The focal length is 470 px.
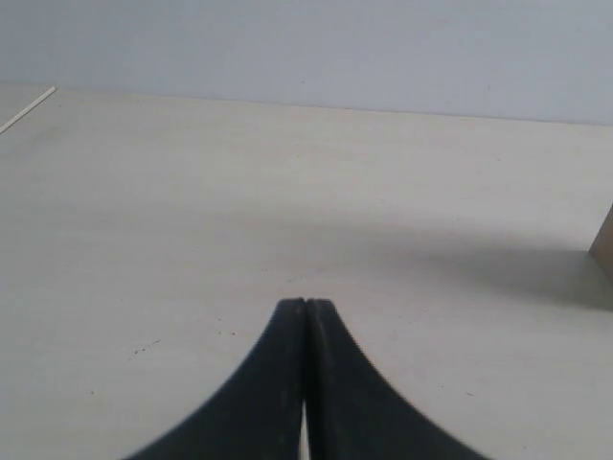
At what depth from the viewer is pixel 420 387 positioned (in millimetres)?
305

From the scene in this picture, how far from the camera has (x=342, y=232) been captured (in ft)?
1.410

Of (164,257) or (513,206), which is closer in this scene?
(164,257)

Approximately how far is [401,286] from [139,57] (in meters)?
0.464

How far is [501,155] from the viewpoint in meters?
0.566

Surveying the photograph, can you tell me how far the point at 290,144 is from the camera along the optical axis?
0.564m

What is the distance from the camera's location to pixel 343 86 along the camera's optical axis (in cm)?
64.0

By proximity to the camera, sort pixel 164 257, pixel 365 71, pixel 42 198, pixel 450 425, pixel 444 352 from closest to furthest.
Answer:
pixel 450 425 → pixel 444 352 → pixel 164 257 → pixel 42 198 → pixel 365 71

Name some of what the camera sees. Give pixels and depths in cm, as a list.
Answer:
- largest cube (605, 247): 41.2 cm

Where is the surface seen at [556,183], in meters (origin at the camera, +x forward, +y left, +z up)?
(0.519, -0.274, 0.027)

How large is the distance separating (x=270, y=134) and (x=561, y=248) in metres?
0.337

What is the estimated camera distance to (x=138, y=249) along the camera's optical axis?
0.398m

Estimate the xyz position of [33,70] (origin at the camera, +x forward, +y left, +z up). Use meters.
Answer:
(0.642, 0.366, 0.186)

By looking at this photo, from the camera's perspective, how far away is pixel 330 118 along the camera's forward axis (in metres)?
0.627

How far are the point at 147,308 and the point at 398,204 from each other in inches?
10.07

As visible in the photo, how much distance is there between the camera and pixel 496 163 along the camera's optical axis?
55.0 centimetres

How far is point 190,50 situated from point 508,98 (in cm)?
42.8

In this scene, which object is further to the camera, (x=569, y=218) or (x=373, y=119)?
(x=373, y=119)
